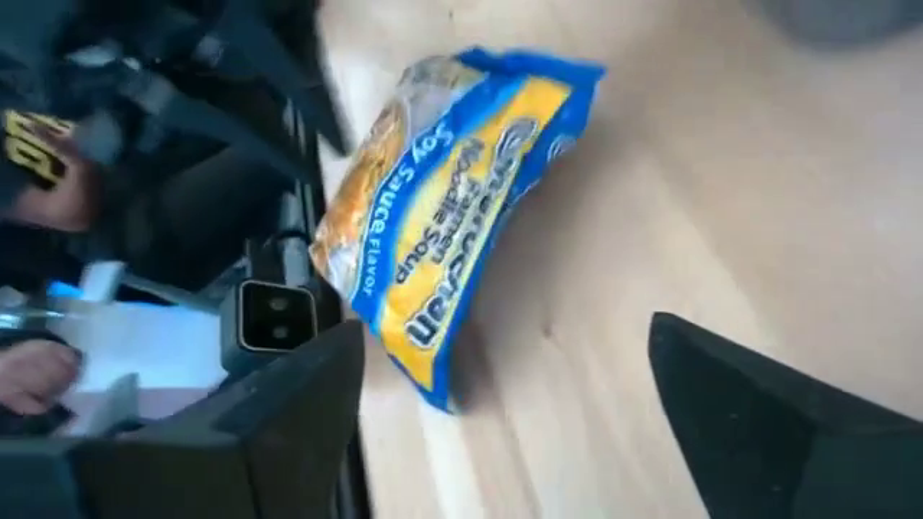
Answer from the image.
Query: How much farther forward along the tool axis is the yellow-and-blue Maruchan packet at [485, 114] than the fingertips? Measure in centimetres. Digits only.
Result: 8.2
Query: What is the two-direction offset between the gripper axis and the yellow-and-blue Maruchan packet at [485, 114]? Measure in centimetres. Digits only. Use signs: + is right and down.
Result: [-0.2, -4.6]
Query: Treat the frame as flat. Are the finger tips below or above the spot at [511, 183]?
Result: below
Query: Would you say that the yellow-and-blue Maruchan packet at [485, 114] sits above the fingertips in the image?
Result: yes
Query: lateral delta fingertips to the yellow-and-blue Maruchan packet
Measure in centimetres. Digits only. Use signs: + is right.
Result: -0.2
